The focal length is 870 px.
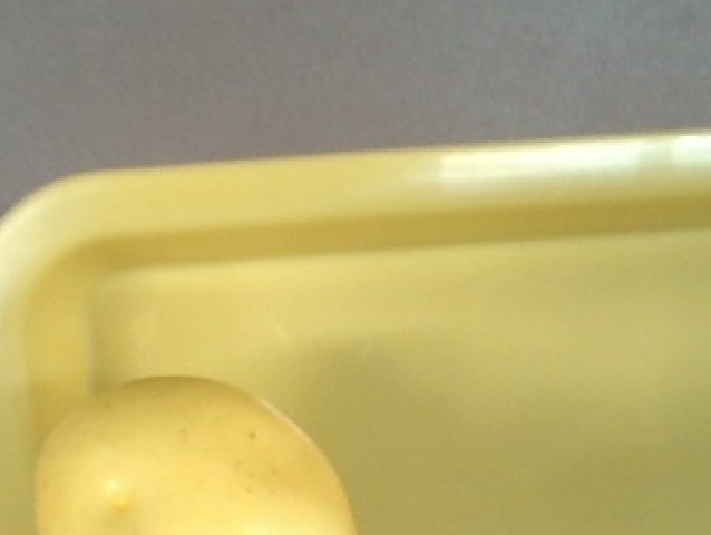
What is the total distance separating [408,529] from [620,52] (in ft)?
0.455

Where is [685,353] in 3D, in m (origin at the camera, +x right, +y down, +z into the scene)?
(0.089, 0.024, 0.244)

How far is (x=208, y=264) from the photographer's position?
224 millimetres

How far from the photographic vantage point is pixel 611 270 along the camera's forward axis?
0.239 meters

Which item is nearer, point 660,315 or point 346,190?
point 346,190

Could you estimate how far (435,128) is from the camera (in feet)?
0.758

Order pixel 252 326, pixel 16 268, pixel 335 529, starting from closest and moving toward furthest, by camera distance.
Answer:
pixel 335 529
pixel 16 268
pixel 252 326

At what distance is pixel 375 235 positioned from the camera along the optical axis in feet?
0.715

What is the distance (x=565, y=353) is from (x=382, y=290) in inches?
2.09

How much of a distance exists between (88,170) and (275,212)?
5.5cm

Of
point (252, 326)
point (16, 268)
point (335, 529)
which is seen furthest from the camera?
point (252, 326)

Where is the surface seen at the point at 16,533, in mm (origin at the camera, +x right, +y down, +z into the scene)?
(-84, 66, 203)

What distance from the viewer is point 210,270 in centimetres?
22.5

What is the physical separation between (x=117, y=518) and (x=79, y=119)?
121 mm

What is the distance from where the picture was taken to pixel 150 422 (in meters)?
0.145

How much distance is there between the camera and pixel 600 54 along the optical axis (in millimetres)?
236

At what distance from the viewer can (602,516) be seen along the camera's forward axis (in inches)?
9.63

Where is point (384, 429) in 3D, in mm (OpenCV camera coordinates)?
(8, 44, 235)

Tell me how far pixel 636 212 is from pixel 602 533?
90 mm

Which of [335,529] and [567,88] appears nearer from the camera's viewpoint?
[335,529]

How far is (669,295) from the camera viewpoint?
0.242m

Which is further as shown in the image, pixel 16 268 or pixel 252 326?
pixel 252 326

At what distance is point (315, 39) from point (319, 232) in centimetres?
5.1
